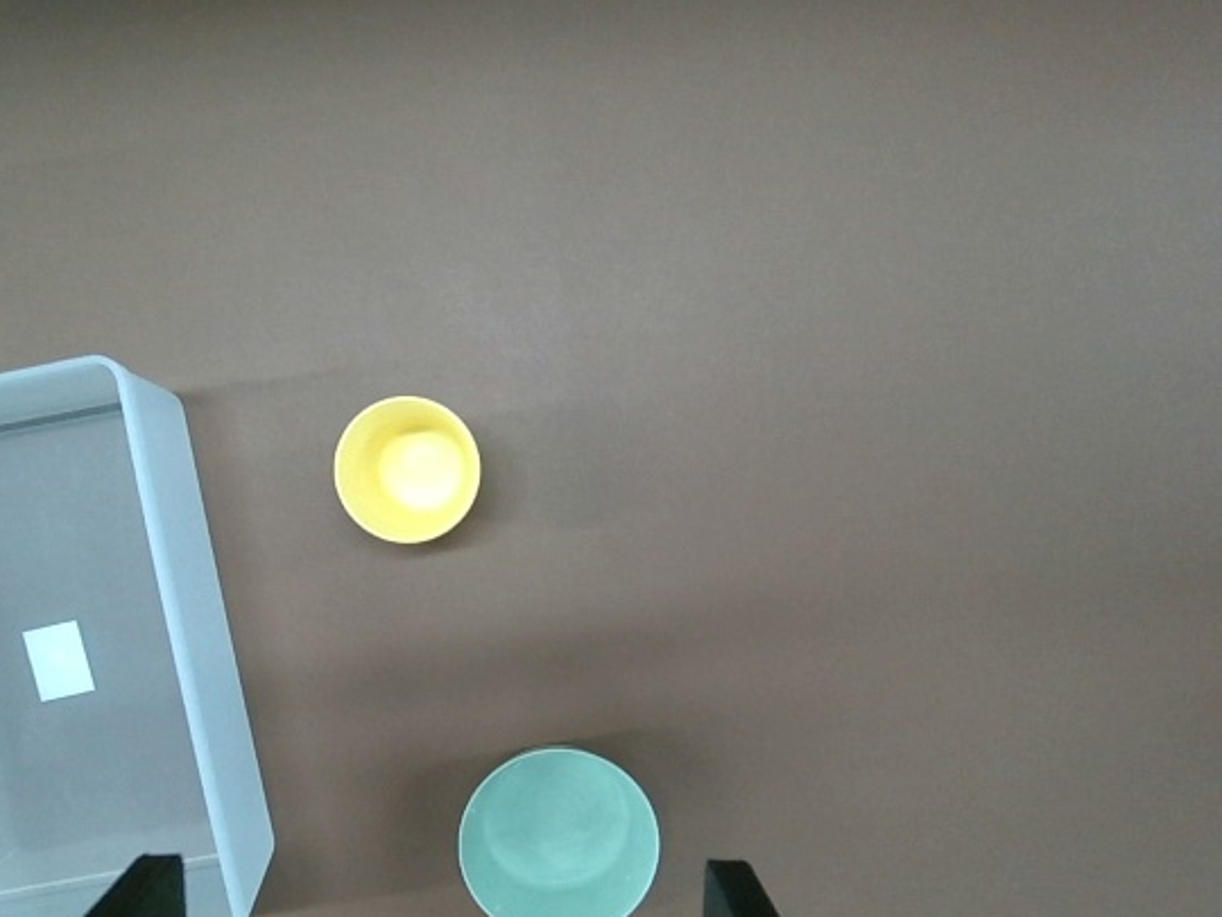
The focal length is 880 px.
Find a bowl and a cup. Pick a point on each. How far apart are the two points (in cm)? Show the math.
Bowl: pixel (562, 845), depth ≈ 55.8 cm
Cup: pixel (408, 469), depth ≈ 52.8 cm
Offset in the image plane ≈ 25.5 cm
Depth offset = 55.8 - 52.8 = 3.0 cm
Distance = √(offset in the image plane² + depth offset²) = √(25.5² + 3.0²) = 25.7 cm
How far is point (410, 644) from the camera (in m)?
0.550
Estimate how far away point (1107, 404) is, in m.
0.528
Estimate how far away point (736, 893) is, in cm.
13.4
